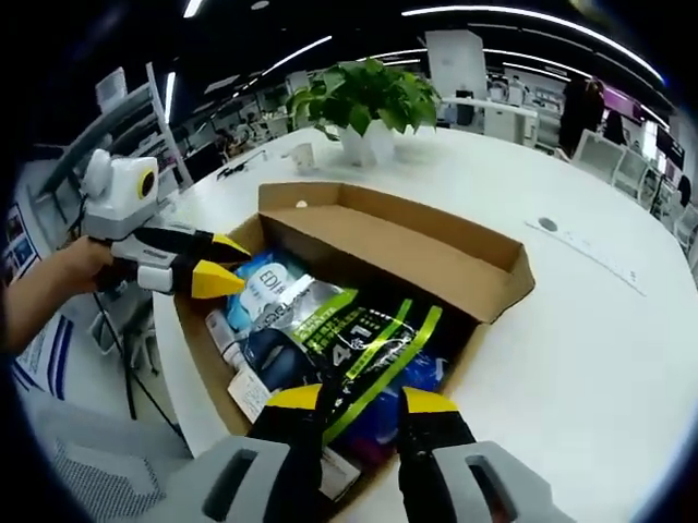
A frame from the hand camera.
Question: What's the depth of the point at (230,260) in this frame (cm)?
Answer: 21.4 centimetres.

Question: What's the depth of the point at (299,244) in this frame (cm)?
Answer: 24.3 centimetres.

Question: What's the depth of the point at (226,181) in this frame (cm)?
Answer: 81.9 centimetres.

